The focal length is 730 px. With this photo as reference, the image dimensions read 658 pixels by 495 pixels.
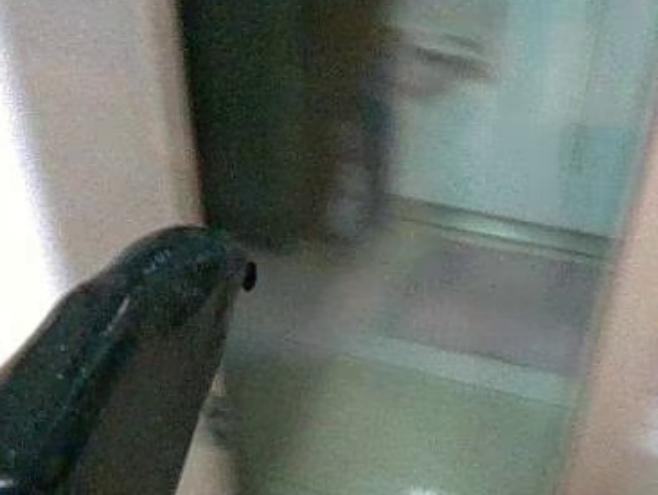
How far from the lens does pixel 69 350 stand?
0.231 ft

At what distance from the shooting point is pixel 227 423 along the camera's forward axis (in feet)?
2.797

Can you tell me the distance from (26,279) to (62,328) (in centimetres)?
38.3

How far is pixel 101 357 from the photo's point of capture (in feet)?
0.228

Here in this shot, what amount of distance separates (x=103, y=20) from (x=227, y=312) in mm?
378

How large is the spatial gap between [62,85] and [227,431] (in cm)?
53.2

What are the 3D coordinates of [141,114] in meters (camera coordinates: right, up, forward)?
(-0.119, 0.086, 0.479)

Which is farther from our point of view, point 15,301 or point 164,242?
point 15,301

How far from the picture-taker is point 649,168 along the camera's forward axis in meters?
0.404

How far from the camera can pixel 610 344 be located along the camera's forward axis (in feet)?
1.657

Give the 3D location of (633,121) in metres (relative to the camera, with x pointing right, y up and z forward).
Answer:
(0.177, 0.073, 0.407)

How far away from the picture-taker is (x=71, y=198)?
44.0 cm

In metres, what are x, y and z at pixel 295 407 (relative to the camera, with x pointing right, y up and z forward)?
(-0.035, -0.176, 0.836)

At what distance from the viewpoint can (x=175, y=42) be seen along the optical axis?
482 millimetres

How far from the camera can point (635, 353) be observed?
19.46 inches

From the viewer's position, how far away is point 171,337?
0.264 ft

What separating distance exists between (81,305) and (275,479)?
85.2 centimetres

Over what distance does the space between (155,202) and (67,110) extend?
111 millimetres
